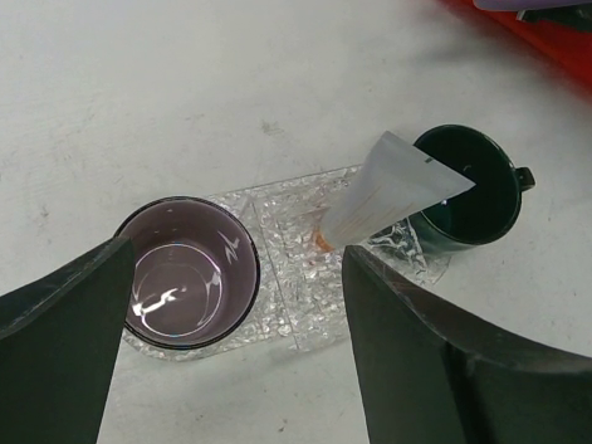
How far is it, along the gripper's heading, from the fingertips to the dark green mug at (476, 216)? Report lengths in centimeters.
Roughly 15.1 centimeters ahead of the tips.

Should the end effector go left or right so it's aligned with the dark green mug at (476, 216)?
right

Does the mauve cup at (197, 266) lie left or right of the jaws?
Pretty sure it's left.

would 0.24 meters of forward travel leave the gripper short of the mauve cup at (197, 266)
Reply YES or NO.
NO.

